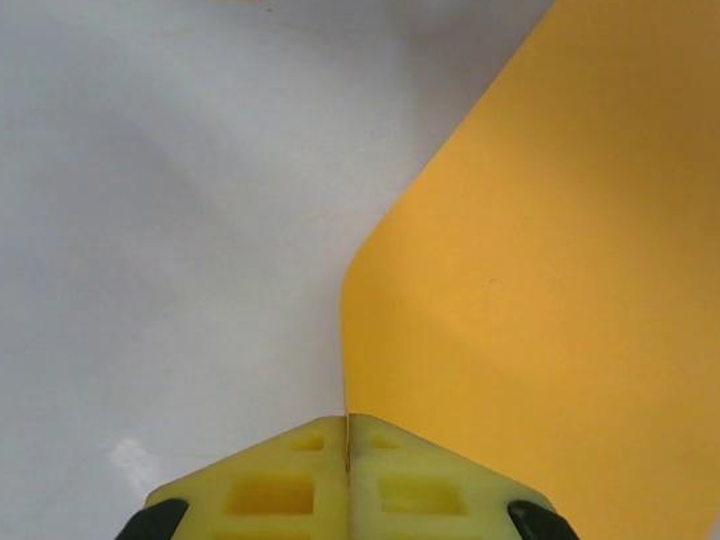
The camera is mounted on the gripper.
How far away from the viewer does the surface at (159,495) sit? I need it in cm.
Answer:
6.5
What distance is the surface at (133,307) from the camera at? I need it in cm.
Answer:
16.3
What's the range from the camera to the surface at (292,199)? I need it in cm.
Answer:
16.5
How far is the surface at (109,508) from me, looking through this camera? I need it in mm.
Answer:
144
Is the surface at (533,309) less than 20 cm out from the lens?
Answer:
yep
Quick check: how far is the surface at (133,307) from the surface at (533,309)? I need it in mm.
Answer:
121
